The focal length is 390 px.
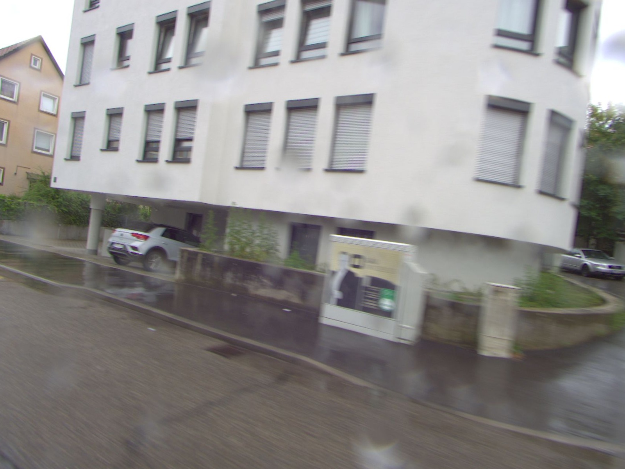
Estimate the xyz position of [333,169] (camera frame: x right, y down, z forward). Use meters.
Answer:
(0.52, -1.56, 9.65)

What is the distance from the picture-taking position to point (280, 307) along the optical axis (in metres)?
7.96

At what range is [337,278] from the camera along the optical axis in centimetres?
686

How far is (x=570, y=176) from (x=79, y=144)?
1642 cm

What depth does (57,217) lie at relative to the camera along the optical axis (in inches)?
870

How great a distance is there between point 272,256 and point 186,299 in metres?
2.39

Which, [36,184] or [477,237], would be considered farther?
[36,184]

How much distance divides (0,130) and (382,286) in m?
30.2

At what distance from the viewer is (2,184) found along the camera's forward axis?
25873 mm

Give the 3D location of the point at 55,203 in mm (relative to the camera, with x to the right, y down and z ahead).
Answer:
(-14595, -1674, 21818)

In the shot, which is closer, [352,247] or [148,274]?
[352,247]

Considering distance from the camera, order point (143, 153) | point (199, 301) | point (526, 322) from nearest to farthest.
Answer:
point (526, 322) < point (199, 301) < point (143, 153)

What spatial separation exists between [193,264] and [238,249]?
7.56 ft

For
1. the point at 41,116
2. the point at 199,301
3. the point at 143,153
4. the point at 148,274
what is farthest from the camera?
the point at 41,116

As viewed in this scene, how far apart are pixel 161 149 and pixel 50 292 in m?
6.07

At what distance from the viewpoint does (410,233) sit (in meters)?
9.12

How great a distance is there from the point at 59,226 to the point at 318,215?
64.3 ft

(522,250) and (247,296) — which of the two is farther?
(522,250)

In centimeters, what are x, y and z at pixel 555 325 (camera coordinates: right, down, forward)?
(391, 141, 620)

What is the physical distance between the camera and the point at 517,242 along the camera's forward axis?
9.26 m

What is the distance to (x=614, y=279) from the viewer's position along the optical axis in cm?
1913

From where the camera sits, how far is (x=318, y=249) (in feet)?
34.4

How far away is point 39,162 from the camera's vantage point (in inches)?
1089
